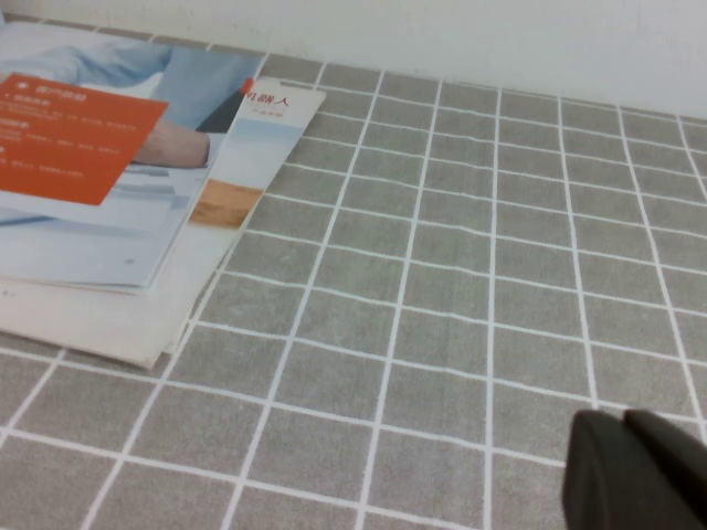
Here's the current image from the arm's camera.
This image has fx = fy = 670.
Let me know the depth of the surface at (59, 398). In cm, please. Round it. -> 28 cm
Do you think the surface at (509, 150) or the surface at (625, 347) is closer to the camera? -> the surface at (625, 347)
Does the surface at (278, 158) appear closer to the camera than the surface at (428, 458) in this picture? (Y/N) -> N
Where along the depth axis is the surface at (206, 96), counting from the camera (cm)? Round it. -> 48 cm
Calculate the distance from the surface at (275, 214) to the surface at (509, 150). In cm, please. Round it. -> 19 cm
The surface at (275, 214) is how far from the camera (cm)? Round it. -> 39 cm
